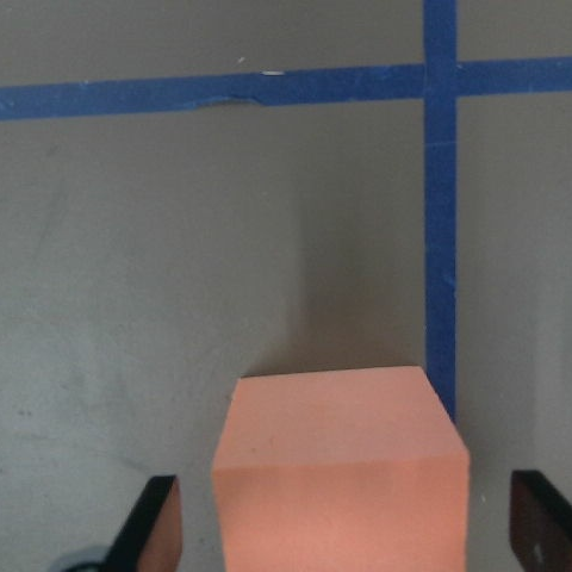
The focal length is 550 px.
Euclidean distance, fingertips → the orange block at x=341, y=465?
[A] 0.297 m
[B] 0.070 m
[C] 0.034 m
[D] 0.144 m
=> [C] 0.034 m
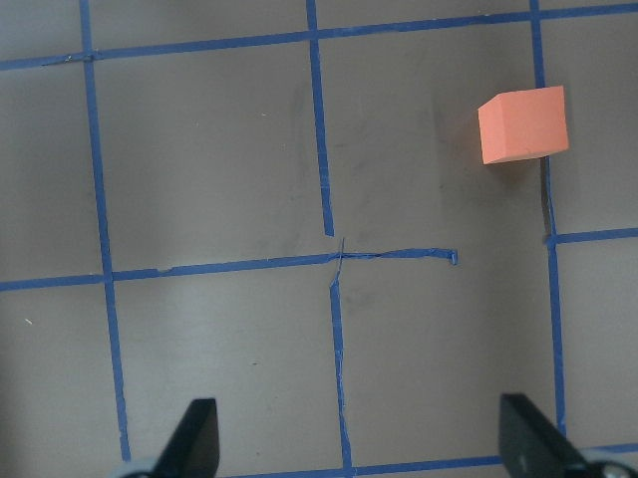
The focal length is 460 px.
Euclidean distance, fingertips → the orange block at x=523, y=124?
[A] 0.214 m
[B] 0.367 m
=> [B] 0.367 m
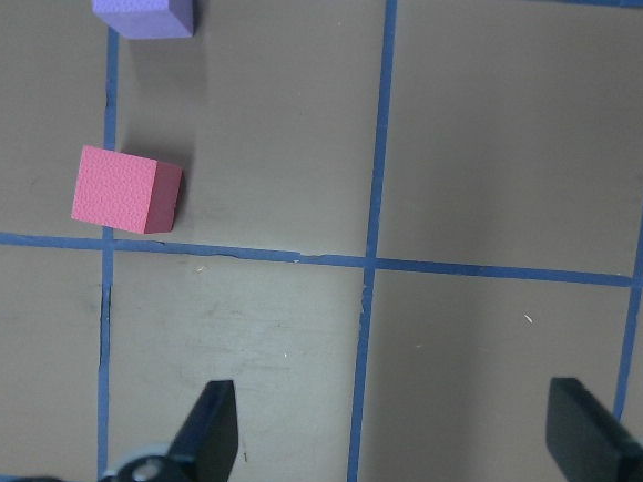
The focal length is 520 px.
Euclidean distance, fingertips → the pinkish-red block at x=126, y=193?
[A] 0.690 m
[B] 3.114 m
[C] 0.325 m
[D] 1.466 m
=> [C] 0.325 m
